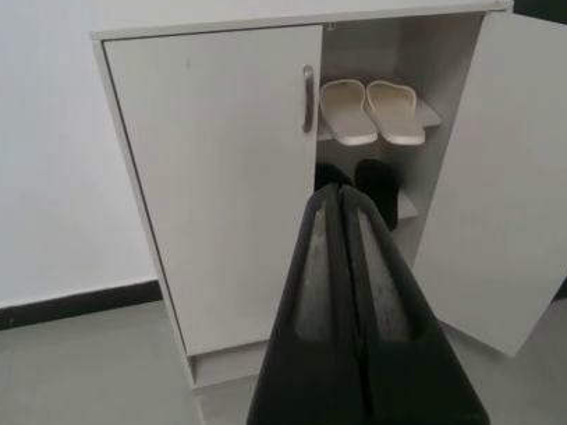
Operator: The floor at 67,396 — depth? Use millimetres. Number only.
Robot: 988
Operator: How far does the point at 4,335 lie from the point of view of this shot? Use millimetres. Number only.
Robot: 1096
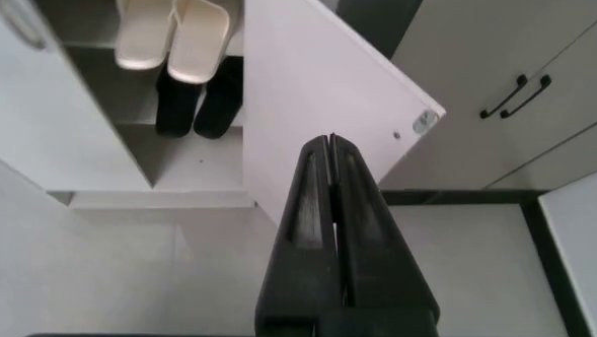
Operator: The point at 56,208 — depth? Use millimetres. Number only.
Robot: 1060
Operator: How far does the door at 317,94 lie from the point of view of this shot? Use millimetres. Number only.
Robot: 446
